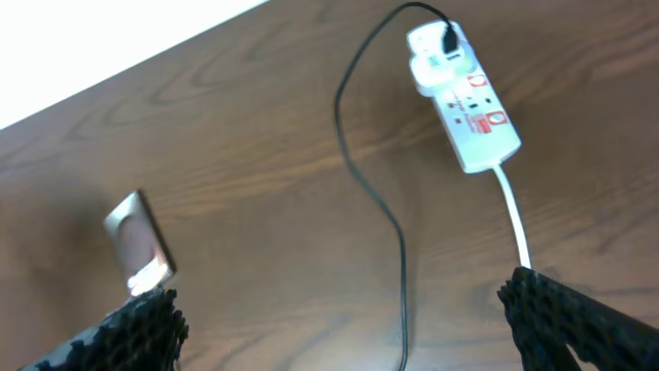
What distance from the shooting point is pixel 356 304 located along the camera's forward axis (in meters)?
0.385

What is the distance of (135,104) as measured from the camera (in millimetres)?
611

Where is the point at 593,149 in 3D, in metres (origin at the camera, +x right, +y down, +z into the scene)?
(0.288, -0.036, 0.356)

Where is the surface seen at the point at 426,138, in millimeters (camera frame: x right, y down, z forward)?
(126, -56, 418)

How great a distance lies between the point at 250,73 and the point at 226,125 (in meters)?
0.096

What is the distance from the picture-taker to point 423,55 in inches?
15.40

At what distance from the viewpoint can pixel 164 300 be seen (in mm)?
88

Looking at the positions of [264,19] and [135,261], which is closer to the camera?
[135,261]

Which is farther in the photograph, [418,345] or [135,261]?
[135,261]

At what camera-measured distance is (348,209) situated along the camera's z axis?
422 millimetres

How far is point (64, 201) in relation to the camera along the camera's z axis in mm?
594

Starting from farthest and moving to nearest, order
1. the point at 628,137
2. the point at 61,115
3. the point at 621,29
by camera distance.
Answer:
the point at 61,115 → the point at 621,29 → the point at 628,137

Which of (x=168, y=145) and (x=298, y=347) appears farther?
(x=168, y=145)

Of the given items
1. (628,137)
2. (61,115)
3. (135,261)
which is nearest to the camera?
(628,137)

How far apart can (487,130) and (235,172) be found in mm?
341

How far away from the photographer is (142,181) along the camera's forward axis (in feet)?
1.796

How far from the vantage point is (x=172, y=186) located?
0.525 metres

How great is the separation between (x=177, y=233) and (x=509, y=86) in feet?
1.615

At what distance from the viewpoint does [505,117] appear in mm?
374

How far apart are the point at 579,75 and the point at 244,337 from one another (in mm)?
507

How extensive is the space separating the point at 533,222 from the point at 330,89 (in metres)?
0.310

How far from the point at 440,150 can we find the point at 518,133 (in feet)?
0.291

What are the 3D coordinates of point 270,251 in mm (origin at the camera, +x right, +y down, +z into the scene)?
(-74, 89, 439)
